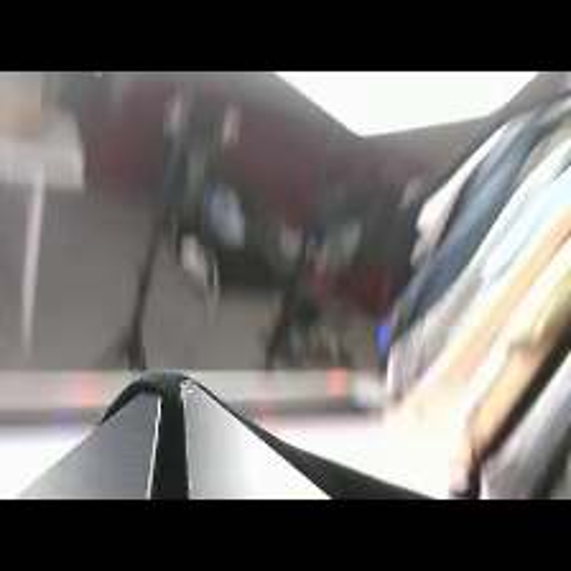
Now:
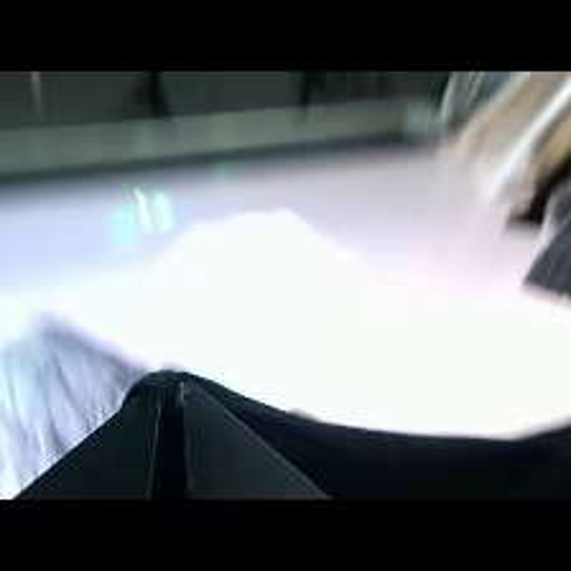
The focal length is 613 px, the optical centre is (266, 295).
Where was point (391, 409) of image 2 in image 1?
out of view
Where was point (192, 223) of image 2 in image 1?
hidden
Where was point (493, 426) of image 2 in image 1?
out of view
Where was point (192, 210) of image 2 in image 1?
hidden
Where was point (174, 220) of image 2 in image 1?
hidden
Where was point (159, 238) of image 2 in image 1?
hidden
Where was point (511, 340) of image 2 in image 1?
out of view
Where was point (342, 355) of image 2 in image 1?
out of view
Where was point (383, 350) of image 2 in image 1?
out of view
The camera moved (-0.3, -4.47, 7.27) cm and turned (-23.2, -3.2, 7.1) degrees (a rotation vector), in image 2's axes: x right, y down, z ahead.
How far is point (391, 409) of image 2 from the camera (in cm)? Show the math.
In image 1: out of view, so can't triangulate
Depth by eye ≈ 68.5 cm
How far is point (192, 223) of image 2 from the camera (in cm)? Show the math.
In image 1: hidden, so can't triangulate
Depth by eye ≈ 86.5 cm
